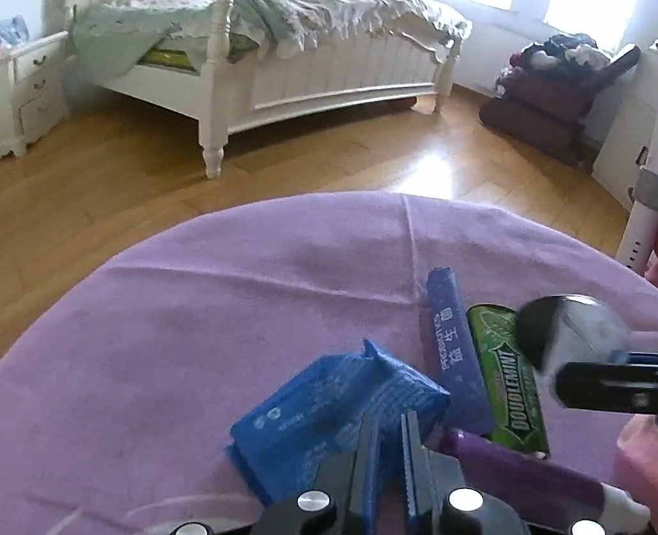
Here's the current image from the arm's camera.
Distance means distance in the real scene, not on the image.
pixel 398,295 → pixel 546,418 length	96mm
estimated depth of pixel 99,460	112mm
more distant of pixel 398,295 / pixel 226,402	pixel 398,295
pixel 547,95 to pixel 99,460 dist	2858mm
